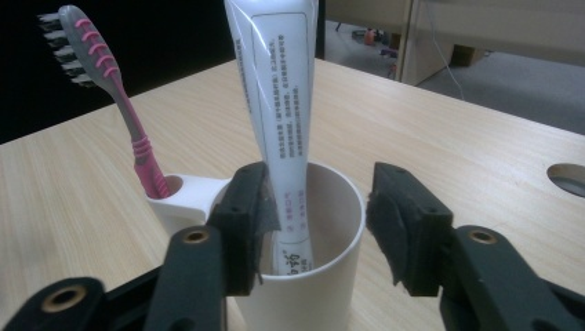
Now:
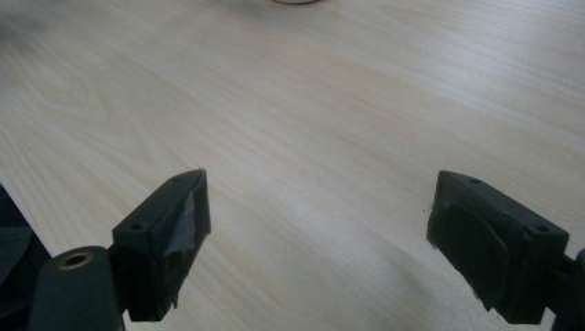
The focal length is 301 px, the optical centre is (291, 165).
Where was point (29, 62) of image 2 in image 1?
out of view
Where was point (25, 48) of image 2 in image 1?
out of view
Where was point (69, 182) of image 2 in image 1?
out of view
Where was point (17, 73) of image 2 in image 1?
out of view
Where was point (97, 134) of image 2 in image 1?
out of view
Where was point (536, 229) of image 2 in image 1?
on the gripper
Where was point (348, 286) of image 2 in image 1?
out of view
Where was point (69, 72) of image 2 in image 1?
out of view
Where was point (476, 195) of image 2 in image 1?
on the gripper
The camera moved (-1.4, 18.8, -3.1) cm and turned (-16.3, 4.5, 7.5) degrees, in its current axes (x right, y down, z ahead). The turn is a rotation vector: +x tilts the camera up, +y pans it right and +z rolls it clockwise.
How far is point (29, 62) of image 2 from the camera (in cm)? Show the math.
In image 1: out of view, so can't triangulate
Depth by eye: about 23.7 cm
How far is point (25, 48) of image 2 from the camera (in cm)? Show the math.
In image 1: out of view, so can't triangulate
Depth by eye: about 24.9 cm
